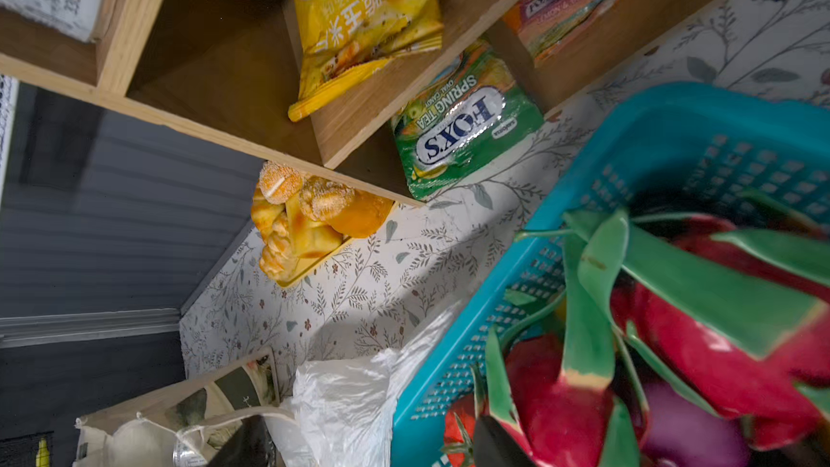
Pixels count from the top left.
Relative to the camera, the dragon fruits at [562, 417] sit at a depth of 7.5 inches.
The forward offset of the snack packet at [366, 21] from the gripper's fingertips along the tool axis is 8.3 inches.
In the plane normal to the approach direction, the tool must move to align with the snack packet at [366, 21] by 0.0 inches left and 4.7 inches up.
The left/right gap between the gripper fingers and the dragon fruits at [562, 417] measures 4.5 inches right.
